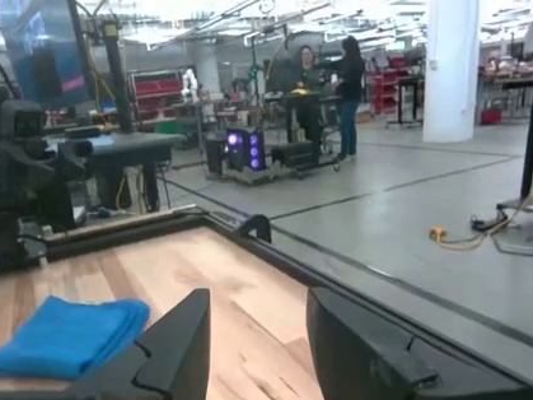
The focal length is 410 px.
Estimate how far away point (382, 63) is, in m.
6.402
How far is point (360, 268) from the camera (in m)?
2.684
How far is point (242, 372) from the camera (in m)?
0.396
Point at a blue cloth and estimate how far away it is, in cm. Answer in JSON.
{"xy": [71, 335], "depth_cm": 46.1}
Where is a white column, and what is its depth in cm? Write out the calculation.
Location: (453, 27)
Edge pixels: (427, 70), (476, 72)
Size in the image = √((476 − 427)² + (72 − 70)²) = 49 px
Physical size ≈ 60.7 cm
Depth = focal length × physical size ÷ size in the image = 410 × 60.7 ÷ 49 = 507.9 cm
